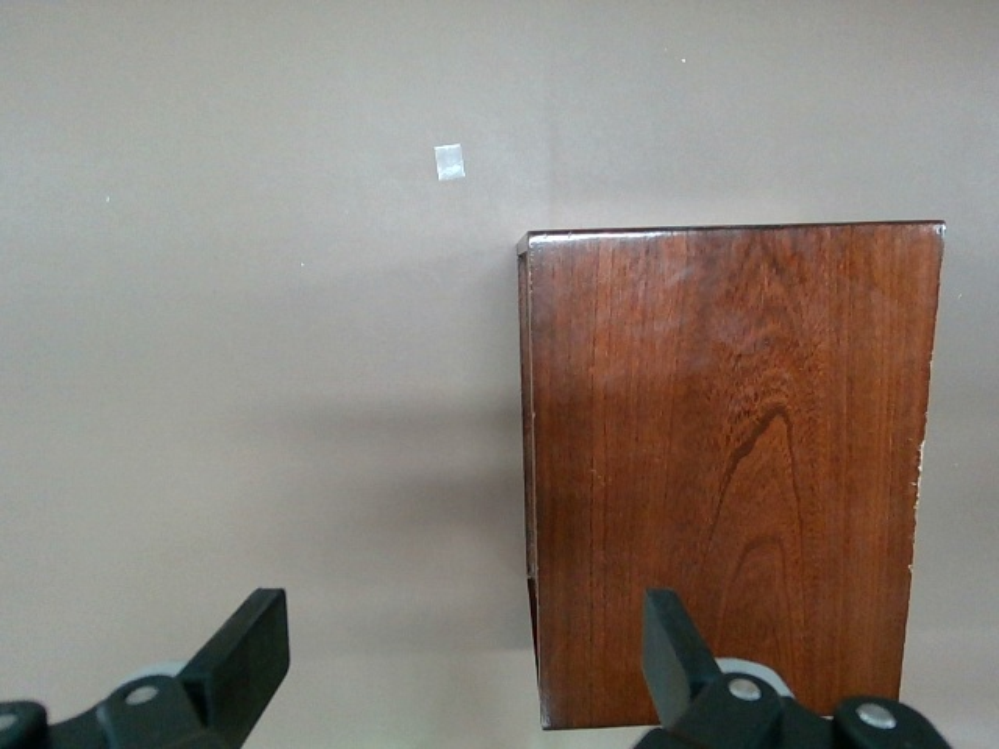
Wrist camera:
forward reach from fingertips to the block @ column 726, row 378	218 mm
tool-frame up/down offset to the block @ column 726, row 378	45 mm up
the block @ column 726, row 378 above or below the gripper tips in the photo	above
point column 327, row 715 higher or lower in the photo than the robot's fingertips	lower
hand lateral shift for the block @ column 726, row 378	149 mm right
